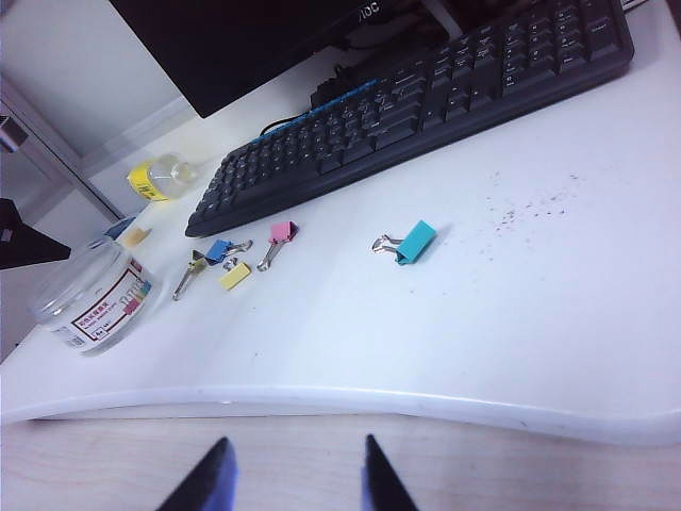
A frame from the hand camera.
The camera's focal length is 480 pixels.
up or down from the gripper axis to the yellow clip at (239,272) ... down
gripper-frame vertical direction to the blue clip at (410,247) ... down
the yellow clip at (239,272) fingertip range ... 319 mm
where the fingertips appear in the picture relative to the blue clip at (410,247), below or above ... below
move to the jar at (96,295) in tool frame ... left: 218 mm, then down: 174 mm, then forward: 280 mm
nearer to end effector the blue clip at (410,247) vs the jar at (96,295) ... the blue clip
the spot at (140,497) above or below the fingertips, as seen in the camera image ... below
